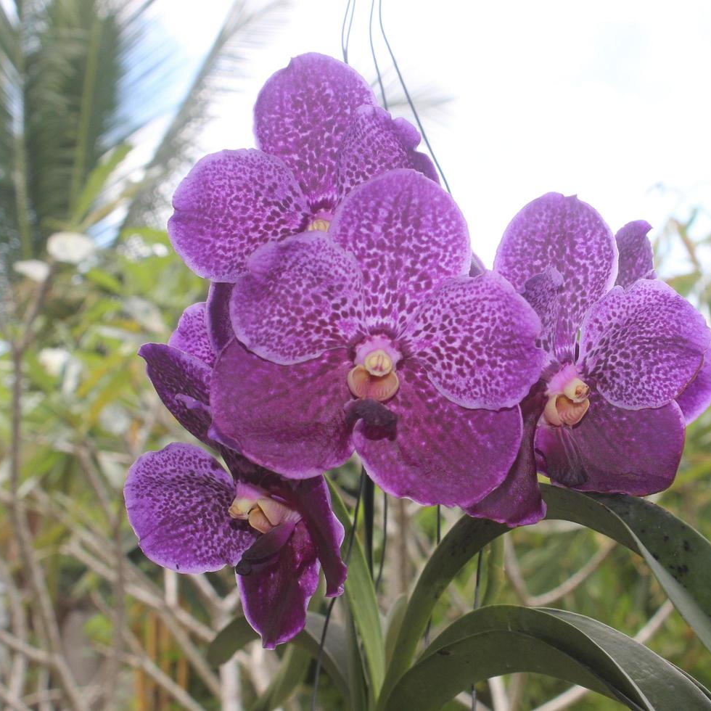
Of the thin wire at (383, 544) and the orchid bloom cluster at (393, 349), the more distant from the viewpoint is the thin wire.
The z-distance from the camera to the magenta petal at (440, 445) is 11.8 in.
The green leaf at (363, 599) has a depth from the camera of 14.3 in.
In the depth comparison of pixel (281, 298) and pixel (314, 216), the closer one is pixel (281, 298).
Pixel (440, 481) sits 11.5 in from the camera.
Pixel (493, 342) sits 11.3 in from the camera.
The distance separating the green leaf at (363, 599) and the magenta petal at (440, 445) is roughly 3.7 in.
